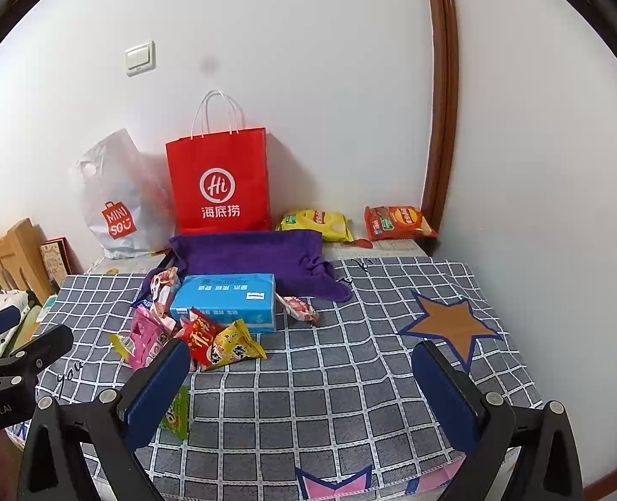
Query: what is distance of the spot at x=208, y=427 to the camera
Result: 9.0 inches
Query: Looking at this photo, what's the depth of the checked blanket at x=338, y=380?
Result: 11.5 inches
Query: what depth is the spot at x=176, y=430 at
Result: 8.2 inches
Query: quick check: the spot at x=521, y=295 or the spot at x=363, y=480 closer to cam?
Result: The spot at x=363, y=480
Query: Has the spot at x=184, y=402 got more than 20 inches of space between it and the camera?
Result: No
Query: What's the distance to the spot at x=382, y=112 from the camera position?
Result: 23.6 inches
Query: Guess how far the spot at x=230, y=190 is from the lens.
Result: 22.2 inches
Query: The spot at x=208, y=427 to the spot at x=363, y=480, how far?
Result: 7.1 inches
